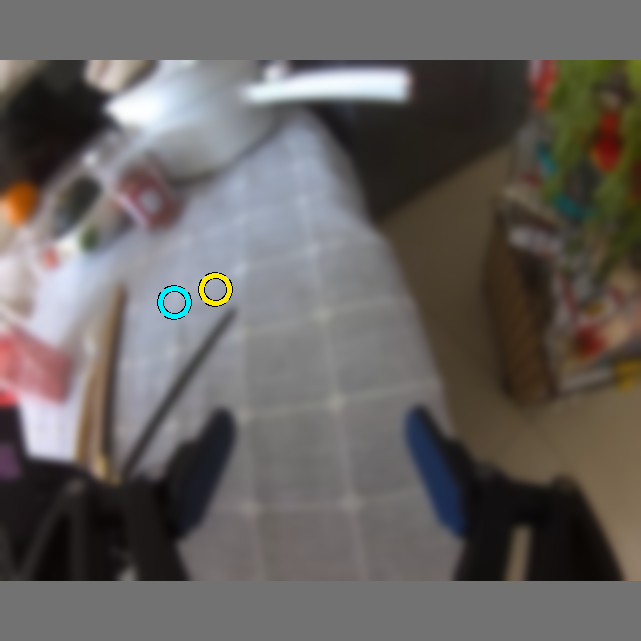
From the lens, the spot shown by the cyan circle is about 27.4 cm away.
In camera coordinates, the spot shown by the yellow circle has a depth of 26.8 cm.
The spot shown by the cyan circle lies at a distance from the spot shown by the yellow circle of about 5.1 cm.
